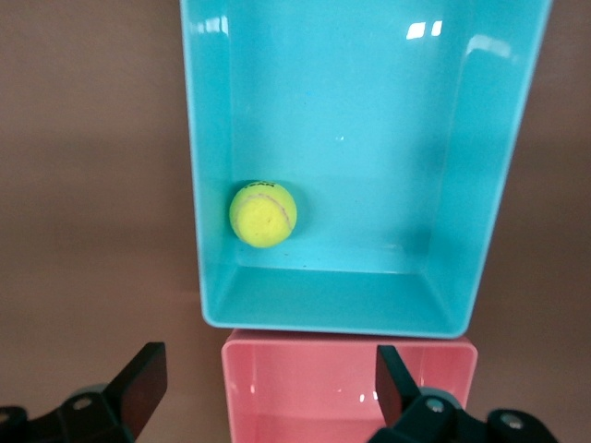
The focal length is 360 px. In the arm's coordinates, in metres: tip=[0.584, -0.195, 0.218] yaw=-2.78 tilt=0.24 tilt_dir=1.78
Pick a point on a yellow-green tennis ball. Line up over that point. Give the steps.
Yellow-green tennis ball: pixel (263, 215)
Where the gripper would land: (291, 219)
Offset right in the image ~ -0.025 m
Offset up in the image ~ 0.007 m
Image right, in the arm's axes = (cos(yaw), sin(yaw)) = (cos(-2.78), sin(-2.78)) = (-0.935, -0.354)
Image up, in the arm's axes = (-sin(yaw), cos(yaw)) = (0.354, -0.935)
Move = offset right * image right + offset up * image up = -0.025 * (-0.935, -0.354) + 0.007 * (0.354, -0.935) = (0.026, 0.002) m
Target = tip + move = (0.584, -0.195) + (0.026, 0.002) = (0.610, -0.193) m
Distance to move = sqrt(0.026**2 + 0.002**2) = 0.026 m
Lined up before moving (within 0.02 m)? 0.026 >= 0.02, so no
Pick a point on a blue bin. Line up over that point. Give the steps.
Blue bin: pixel (489, 185)
Where the gripper would land: (291, 219)
Offset right in the image ~ 0.158 m
Offset up in the image ~ 0.044 m
Image right, in the arm's axes = (cos(yaw), sin(yaw)) = (cos(-2.78), sin(-2.78)) = (-0.935, -0.354)
Image up, in the arm's axes = (-sin(yaw), cos(yaw)) = (0.354, -0.935)
Move = offset right * image right + offset up * image up = 0.158 * (-0.935, -0.354) + 0.044 * (0.354, -0.935) = (-0.132, -0.097) m
Target = tip + move = (0.584, -0.195) + (-0.132, -0.097) = (0.452, -0.292) m
Distance to move = sqrt((-0.132)**2 + (-0.097)**2) = 0.164 m
Lined up before moving (within 0.02 m)? 0.164 >= 0.02, so no
